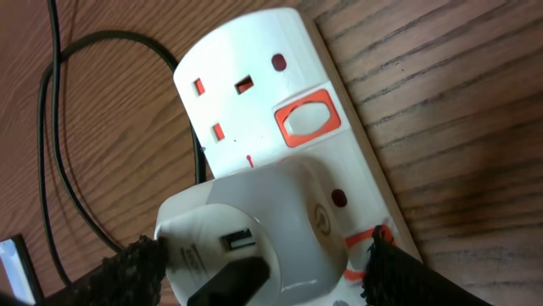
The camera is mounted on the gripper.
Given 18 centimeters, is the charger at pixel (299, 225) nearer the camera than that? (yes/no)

yes

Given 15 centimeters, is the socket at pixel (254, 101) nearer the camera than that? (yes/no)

yes

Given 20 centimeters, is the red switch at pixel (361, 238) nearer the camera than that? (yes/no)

yes

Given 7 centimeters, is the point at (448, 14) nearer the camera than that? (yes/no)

no

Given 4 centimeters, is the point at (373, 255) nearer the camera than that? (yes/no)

no

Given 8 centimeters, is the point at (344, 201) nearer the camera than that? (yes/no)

no

